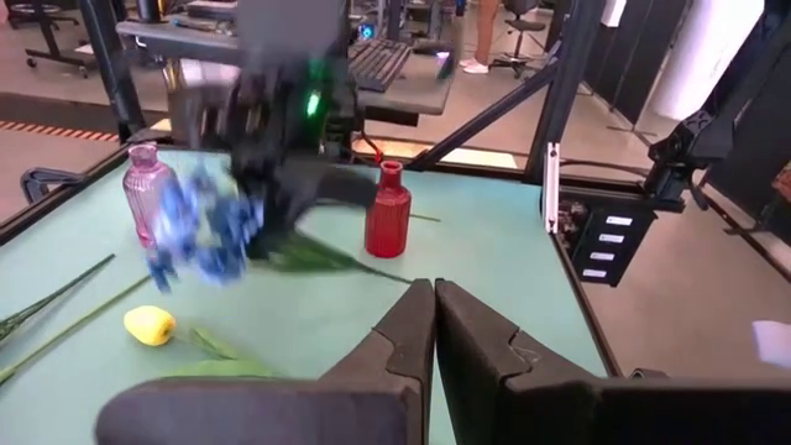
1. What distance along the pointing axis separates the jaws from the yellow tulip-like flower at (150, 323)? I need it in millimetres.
235 millimetres.
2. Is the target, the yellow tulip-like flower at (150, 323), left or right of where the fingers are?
Left.
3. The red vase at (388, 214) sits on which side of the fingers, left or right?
Looks like left.
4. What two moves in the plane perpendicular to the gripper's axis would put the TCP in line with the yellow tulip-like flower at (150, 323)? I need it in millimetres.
Shift 254 millimetres to the left and 166 millimetres down.
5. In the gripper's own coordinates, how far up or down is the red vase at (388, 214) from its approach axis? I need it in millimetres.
The gripper's vertical error to the red vase at (388, 214), expressed in its own frame, is 105 millimetres down.
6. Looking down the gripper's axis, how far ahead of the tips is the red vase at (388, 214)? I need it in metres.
Looks like 0.39 metres.
